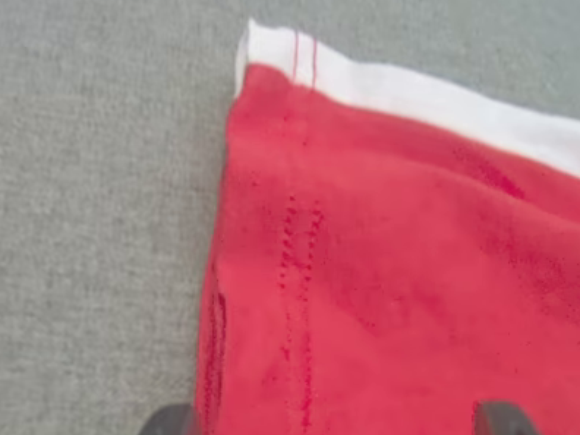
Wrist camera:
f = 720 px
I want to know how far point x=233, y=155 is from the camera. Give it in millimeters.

~160mm

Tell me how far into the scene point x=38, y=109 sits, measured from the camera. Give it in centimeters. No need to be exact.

~17cm

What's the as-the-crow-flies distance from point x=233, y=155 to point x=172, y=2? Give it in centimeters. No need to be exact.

~8cm

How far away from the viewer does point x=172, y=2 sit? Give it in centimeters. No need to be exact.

~22cm

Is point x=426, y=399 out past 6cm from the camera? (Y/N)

Y

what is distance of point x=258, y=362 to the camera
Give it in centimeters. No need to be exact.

~13cm

